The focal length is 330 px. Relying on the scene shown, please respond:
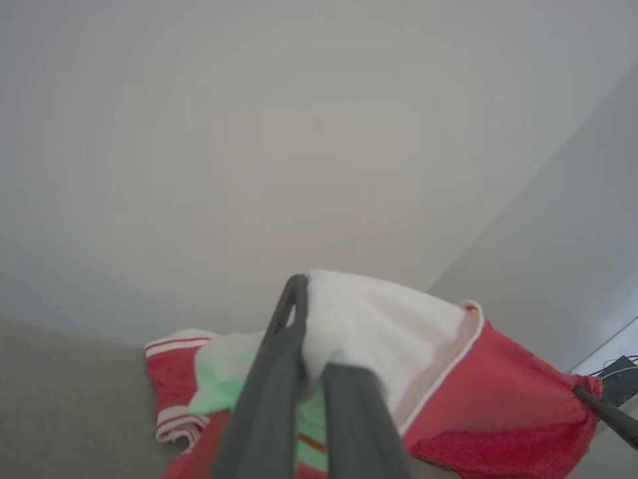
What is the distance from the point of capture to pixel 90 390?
227 millimetres

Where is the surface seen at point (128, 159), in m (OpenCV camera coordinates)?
(-0.208, -0.087, 0.345)

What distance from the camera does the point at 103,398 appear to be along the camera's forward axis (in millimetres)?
230

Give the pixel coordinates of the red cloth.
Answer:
(487, 407)

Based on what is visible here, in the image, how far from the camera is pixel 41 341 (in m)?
0.235

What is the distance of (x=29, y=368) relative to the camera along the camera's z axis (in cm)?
21.1

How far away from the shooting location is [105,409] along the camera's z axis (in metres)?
0.224

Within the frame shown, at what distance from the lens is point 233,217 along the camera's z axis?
0.415 meters

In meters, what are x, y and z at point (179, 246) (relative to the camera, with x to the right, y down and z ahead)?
(-0.179, 0.008, 0.414)

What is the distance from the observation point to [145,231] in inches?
15.38

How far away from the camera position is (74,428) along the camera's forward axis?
7.84 inches
